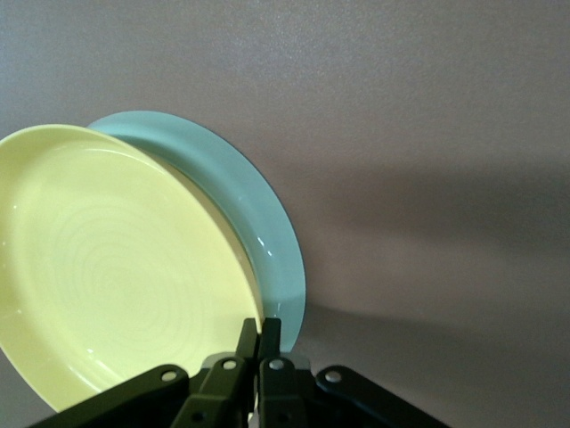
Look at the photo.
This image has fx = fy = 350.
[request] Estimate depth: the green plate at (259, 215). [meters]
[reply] 0.173
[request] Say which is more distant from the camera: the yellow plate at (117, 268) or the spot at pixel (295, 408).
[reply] yellow plate at (117, 268)
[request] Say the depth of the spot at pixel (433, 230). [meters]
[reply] 0.152
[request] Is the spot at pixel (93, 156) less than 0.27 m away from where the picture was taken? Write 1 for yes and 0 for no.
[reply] 1
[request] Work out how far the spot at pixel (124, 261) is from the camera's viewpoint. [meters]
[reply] 0.191
